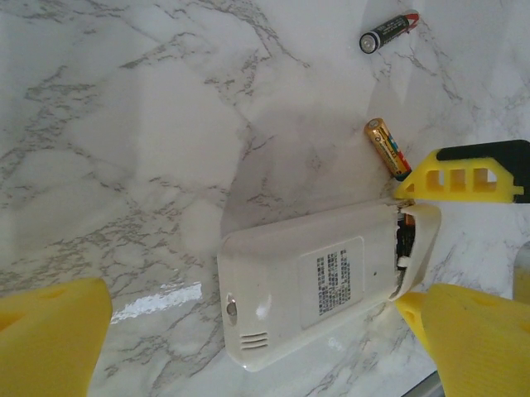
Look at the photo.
What movement along the gripper's own three axes takes its tips to the dark battery located at (x=387, y=31)? No need to be exact.
=> right: 0.06 metres; up: 0.07 metres; forward: 0.11 metres
To line the tool tip up with the loose coppery battery located at (x=387, y=146), do you move up or down in the image?
=> up
Compute the distance along the gripper's forward axis from the finger tips to the loose coppery battery located at (x=387, y=146). No need to be exact.
=> 0.09 metres
Tell me how far the end effector's fingertips are from the white remote. No need to be exact.
=> 0.05 metres
How far must the arm move sideways so the gripper is aligned with the loose coppery battery located at (x=387, y=146)? No need to be exact.
=> right: 0.06 metres
